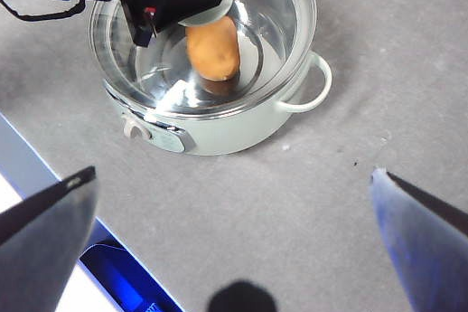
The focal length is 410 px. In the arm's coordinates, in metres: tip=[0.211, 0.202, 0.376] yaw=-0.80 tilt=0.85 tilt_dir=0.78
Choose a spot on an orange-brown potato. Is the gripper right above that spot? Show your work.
Orange-brown potato: pixel (212, 49)
Spot straight below the gripper: (234, 271)
Offset right in the image ≈ -0.027 m
Offset up in the image ≈ 0.222 m
Image right, in the arm's axes = (cos(yaw), sin(yaw)) = (cos(-0.80), sin(-0.80)) = (0.697, -0.717)
Image up, in the arm's axes = (-sin(yaw), cos(yaw)) = (0.717, 0.697)
Move = offset right * image right + offset up * image up = -0.027 * (0.697, -0.717) + 0.222 * (0.717, 0.697) = (0.140, 0.174) m
Goal = tip + move = (0.211, 0.202) + (0.140, 0.174) = (0.351, 0.376) m
Length of the move = sqrt(0.140^2 + 0.174^2) = 0.223 m
Lined up (within 0.02 m)? 0.223 >= 0.02, so no
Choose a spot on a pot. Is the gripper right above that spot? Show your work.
Pot: pixel (220, 131)
Spot straight below the gripper: (234, 271)
Offset right in the image ≈ -0.015 m
Offset up in the image ≈ 0.125 m
Image right, in the arm's axes = (cos(yaw), sin(yaw)) = (cos(-0.80), sin(-0.80)) = (0.697, -0.717)
Image up, in the arm's axes = (-sin(yaw), cos(yaw)) = (0.717, 0.697)
Move = offset right * image right + offset up * image up = -0.015 * (0.697, -0.717) + 0.125 * (0.717, 0.697) = (0.079, 0.098) m
Goal = tip + move = (0.211, 0.202) + (0.079, 0.098) = (0.290, 0.300) m
Length of the move = sqrt(0.079^2 + 0.098^2) = 0.126 m
Lined up (within 0.02 m)? 0.126 >= 0.02, so no
